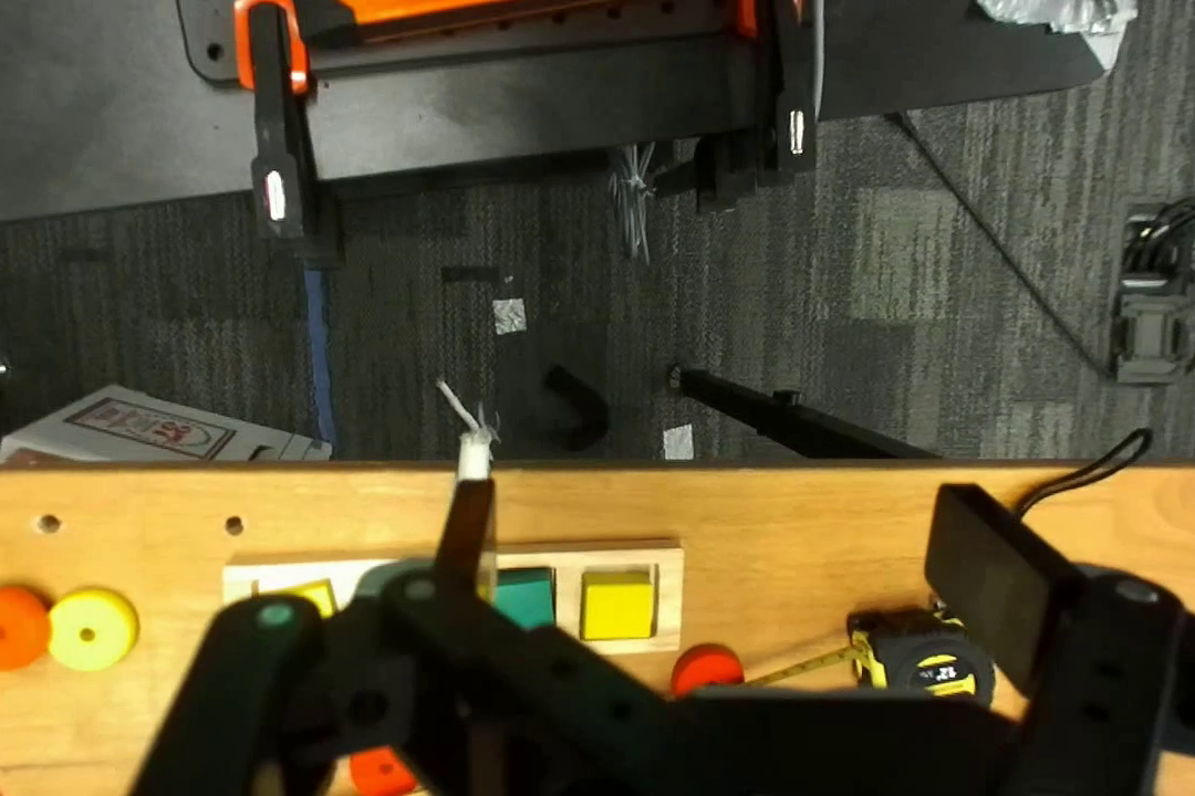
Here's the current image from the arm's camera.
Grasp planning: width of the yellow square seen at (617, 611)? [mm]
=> Just about 38 mm.
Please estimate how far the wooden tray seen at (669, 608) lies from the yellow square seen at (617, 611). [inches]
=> Close to 1.1 in.
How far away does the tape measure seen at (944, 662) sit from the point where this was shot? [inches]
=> About 15.8 in from the camera.
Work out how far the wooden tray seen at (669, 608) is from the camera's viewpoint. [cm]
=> The wooden tray seen at (669, 608) sits about 39.8 cm away.
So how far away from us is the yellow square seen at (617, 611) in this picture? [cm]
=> 39.0 cm.
